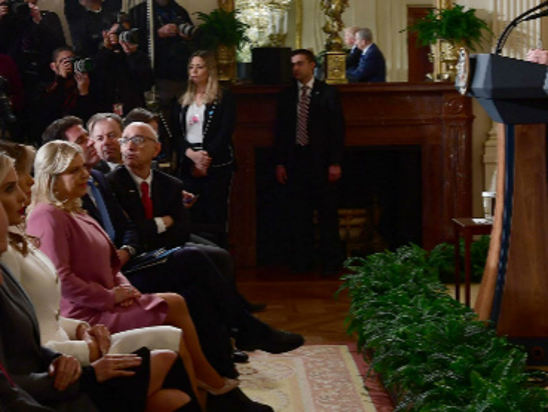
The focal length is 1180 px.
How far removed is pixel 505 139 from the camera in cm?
480

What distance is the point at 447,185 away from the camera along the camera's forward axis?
853 centimetres

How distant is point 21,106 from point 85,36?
0.67 metres

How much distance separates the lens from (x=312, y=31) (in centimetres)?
853

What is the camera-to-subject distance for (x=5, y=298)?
2854mm

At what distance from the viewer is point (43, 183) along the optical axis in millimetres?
4017

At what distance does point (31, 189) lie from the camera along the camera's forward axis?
4.02 metres

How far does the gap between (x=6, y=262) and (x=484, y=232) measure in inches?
107

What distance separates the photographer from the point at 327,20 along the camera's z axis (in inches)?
335

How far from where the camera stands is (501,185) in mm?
4849

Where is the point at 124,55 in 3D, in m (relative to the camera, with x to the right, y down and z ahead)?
(-0.96, -0.96, 7.56)

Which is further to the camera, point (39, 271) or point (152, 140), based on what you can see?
point (152, 140)

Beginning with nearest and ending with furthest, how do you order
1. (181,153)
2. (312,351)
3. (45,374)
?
(45,374) < (312,351) < (181,153)

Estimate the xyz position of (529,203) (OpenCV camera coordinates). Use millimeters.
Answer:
(1043, -12, 4790)

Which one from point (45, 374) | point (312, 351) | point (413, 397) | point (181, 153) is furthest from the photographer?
point (181, 153)

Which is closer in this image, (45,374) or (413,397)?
(45,374)

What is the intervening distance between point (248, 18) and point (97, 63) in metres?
1.45

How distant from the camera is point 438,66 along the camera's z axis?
27.9 ft

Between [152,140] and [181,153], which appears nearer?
[152,140]

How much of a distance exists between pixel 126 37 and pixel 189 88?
509 millimetres

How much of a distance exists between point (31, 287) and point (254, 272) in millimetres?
4962

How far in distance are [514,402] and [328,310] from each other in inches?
133

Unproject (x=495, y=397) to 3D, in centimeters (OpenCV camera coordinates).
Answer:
(63, 54, 335)
